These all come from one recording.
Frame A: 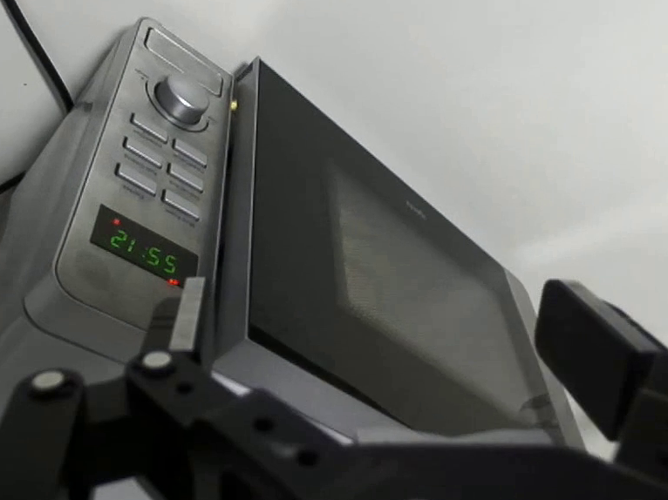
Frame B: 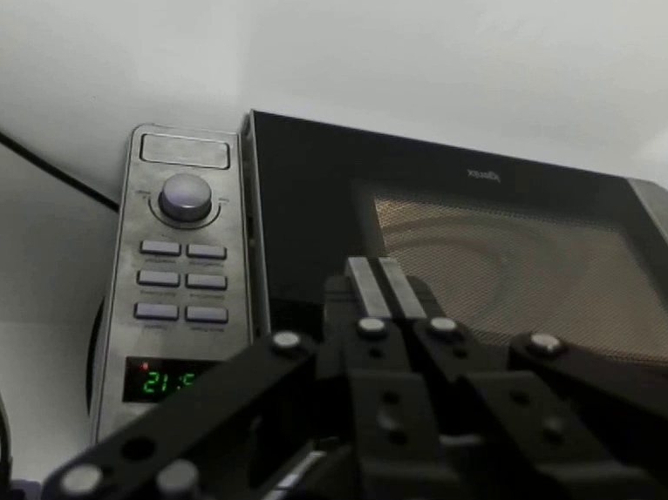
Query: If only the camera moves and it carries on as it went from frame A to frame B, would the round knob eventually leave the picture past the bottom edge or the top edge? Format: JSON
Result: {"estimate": "the bottom edge"}
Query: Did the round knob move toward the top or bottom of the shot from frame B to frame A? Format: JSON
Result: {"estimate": "top"}
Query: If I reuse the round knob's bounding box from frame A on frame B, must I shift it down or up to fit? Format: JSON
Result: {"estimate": "down"}
